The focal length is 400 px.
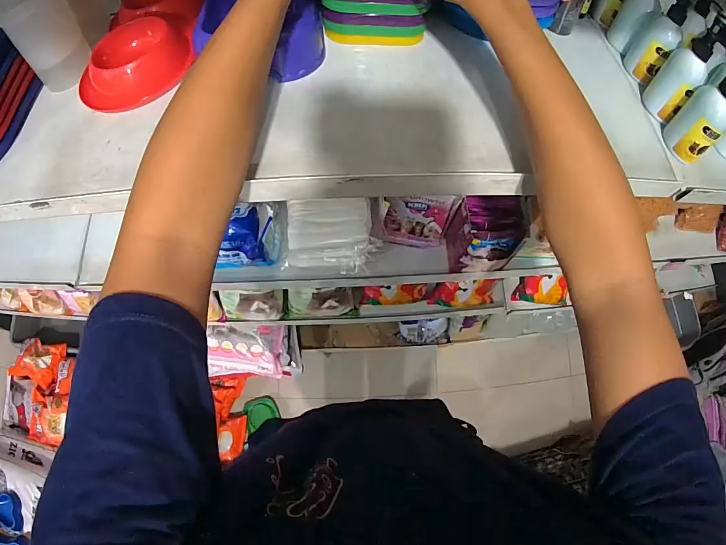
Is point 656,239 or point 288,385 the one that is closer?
point 656,239

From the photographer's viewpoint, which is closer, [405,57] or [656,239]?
[405,57]

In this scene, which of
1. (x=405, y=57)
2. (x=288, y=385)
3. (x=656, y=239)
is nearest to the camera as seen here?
(x=405, y=57)

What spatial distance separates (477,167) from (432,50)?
0.164 meters

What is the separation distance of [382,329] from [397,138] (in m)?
1.110

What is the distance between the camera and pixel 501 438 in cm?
148.5

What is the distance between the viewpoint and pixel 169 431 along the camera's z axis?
17.2 centimetres

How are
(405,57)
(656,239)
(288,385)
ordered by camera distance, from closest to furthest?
1. (405,57)
2. (656,239)
3. (288,385)

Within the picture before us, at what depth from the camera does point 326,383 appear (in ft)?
4.689

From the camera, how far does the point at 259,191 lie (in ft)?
1.091

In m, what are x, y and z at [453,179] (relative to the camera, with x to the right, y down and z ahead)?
(0.079, -0.079, 0.333)

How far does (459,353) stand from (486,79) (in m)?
1.186

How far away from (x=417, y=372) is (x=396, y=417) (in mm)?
945

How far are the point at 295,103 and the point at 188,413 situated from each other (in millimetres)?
296

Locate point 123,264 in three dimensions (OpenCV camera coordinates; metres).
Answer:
(-0.145, -0.004, 0.213)

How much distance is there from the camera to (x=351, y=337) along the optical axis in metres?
1.408

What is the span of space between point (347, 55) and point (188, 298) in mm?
307

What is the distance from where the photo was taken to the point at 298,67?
0.365 meters

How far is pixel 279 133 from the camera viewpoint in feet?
1.138

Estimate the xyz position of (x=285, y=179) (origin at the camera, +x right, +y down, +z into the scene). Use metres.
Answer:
(-0.065, -0.078, 0.326)

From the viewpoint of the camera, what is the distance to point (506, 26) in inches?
9.75

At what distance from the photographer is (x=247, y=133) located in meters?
0.258
